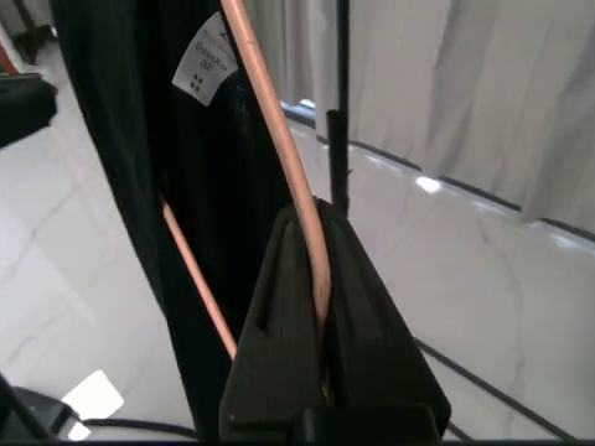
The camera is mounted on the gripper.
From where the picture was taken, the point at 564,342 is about 1.2 m away.
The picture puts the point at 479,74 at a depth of 1.5 m.
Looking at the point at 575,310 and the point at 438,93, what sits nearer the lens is the point at 575,310.
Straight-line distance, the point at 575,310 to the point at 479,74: 0.8 m.
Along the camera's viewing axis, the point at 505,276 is 1.4 m out.
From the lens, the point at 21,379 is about 1.2 m away.
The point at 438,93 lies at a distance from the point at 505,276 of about 0.7 m.
